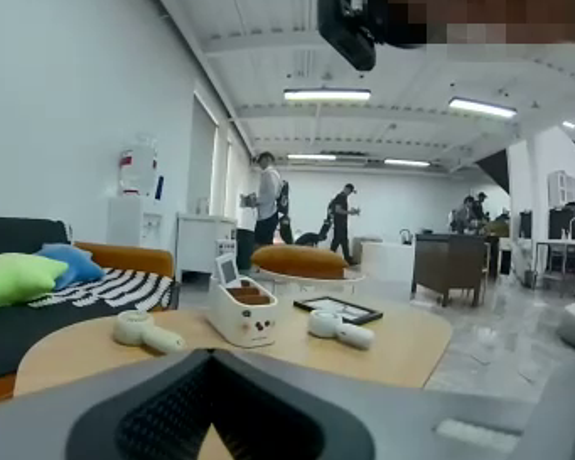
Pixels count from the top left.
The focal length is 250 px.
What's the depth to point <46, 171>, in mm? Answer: 880 millimetres.
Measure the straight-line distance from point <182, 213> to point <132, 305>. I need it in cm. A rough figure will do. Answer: 197 centimetres.
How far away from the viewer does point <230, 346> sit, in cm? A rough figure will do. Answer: 43 centimetres.
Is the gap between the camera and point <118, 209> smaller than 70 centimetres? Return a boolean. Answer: False
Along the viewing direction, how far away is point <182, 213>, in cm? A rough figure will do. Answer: 258 centimetres.
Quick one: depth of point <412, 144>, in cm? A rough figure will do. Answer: 564 centimetres.
